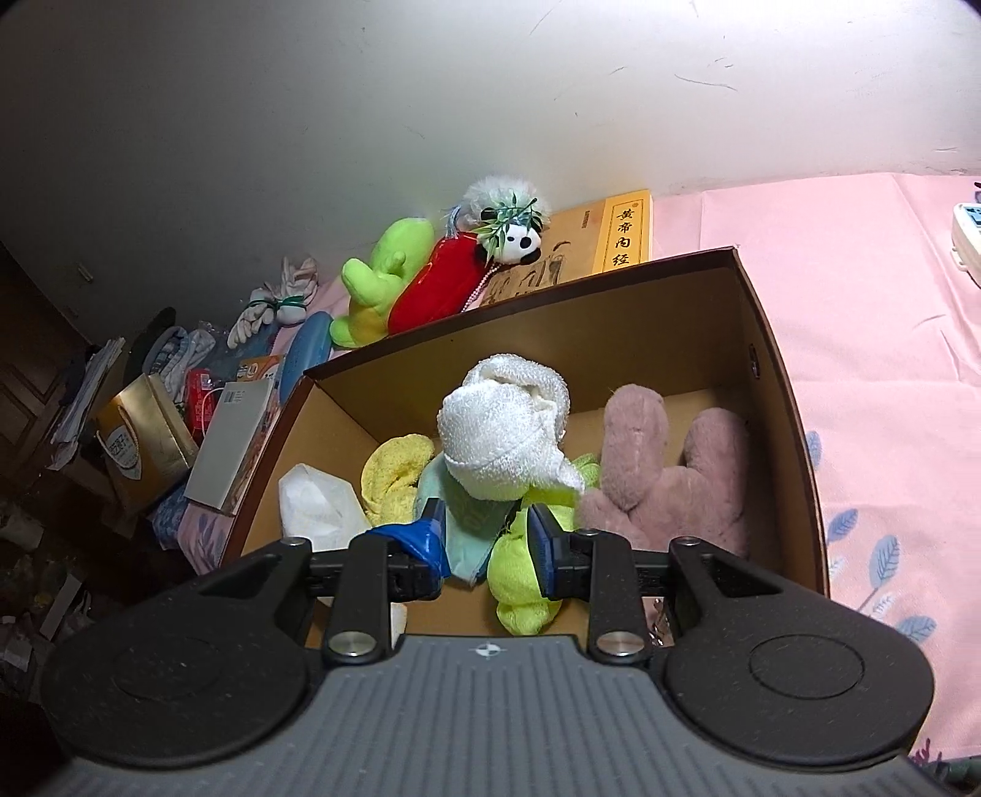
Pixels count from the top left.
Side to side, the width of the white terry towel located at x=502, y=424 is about 77 millimeters.
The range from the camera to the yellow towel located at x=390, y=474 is 329 millimeters.
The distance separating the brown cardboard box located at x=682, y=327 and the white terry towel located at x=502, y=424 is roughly 125 millimeters.
